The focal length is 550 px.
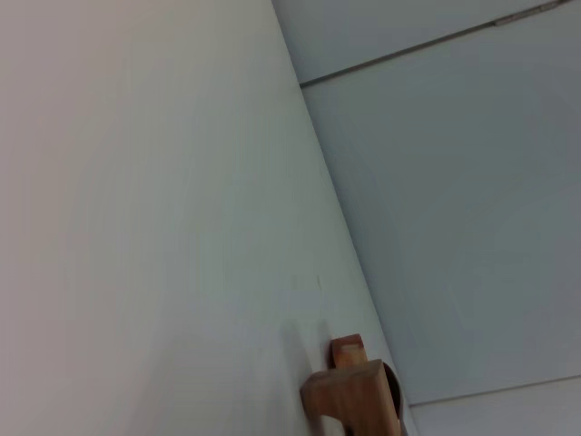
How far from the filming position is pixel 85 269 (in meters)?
0.095

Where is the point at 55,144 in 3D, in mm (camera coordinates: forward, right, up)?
(97, -40, 13)

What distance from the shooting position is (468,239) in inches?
20.60

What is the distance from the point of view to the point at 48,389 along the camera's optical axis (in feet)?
0.260

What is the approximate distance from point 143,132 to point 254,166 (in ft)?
0.332

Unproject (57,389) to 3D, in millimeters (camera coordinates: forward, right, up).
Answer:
(81, -33, -24)

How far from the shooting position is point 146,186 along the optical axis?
12.7cm

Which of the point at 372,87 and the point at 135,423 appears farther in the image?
the point at 372,87

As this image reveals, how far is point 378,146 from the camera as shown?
0.485 m

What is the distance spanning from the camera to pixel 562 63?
43.7cm

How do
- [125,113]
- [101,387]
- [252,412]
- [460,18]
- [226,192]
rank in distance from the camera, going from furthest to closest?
[460,18], [226,192], [252,412], [125,113], [101,387]

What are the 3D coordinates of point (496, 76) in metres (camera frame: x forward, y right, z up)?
(0.446, 0.169, 0.115)

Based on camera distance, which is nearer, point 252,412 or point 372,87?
point 252,412

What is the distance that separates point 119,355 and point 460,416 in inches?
24.45

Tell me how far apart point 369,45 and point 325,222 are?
0.500 feet

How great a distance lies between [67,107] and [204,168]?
0.067 meters

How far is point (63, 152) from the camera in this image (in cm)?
9.9

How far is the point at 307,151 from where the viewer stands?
402 mm

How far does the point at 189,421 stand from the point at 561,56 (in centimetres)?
43.1

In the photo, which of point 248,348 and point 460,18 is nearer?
point 248,348

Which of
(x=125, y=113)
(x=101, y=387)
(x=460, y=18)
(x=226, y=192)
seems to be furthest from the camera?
(x=460, y=18)

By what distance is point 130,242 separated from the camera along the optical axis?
4.44 inches

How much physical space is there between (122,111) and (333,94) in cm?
35.7
